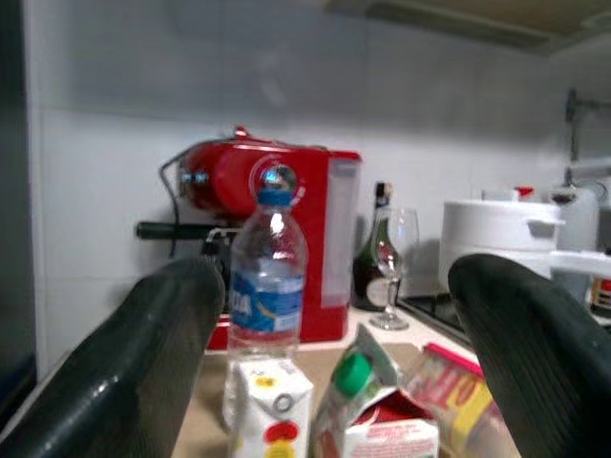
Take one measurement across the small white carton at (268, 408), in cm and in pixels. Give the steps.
Actual size: about 4.3 cm
Edge pixels: (236, 406), (309, 411)
Apparent size = sqrt((309 - 236)^2 + (411 - 406)^2) = 73 px
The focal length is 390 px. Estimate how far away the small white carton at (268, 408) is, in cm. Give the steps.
Depth = focal length * actual size / apparent size = 390 * 4.3 / 73 = 23.0 cm
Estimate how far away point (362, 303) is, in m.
0.705
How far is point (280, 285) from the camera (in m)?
0.300
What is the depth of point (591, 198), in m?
0.761
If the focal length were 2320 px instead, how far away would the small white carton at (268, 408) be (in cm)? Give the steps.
Depth = focal length * actual size / apparent size = 2320 * 4.3 / 73 = 136.7 cm
